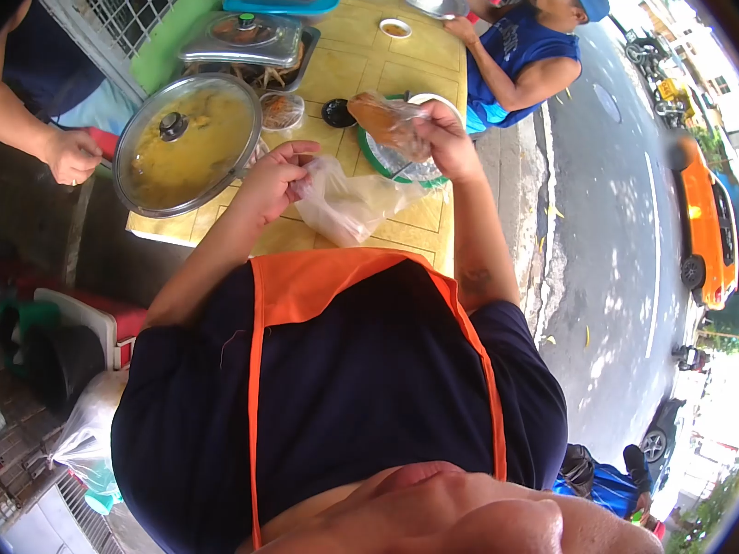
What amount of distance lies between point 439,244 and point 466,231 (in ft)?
0.81

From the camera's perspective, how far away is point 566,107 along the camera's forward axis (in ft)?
5.93

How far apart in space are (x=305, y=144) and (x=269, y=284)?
19.8 centimetres

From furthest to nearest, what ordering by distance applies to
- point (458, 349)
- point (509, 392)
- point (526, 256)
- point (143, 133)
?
point (526, 256) > point (143, 133) > point (458, 349) > point (509, 392)

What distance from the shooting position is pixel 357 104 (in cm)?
32.4

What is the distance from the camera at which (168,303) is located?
28.0 cm

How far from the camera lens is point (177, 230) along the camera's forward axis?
1.560 ft

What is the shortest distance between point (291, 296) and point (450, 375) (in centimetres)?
15.4

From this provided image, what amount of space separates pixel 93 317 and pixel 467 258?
1.12 m

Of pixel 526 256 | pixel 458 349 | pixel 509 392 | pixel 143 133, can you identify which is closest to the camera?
pixel 509 392

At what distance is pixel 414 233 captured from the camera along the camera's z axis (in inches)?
24.08

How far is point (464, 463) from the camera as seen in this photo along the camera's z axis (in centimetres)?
15.3

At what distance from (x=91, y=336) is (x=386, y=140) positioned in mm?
1103

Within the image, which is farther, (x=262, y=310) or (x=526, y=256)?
(x=526, y=256)

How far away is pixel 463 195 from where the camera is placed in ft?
1.18

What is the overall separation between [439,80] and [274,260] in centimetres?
67.7

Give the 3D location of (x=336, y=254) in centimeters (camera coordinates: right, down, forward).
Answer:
(-3.6, -2.4, 30.5)

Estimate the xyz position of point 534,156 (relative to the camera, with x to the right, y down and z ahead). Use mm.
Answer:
(1205, -882, 1691)

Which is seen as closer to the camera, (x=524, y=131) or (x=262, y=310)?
(x=262, y=310)

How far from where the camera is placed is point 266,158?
32.5 centimetres

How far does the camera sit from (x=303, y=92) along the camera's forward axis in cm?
56.8

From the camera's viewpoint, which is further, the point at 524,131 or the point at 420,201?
the point at 524,131

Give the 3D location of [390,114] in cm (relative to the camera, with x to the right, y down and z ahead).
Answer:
(2.9, -21.0, 32.5)
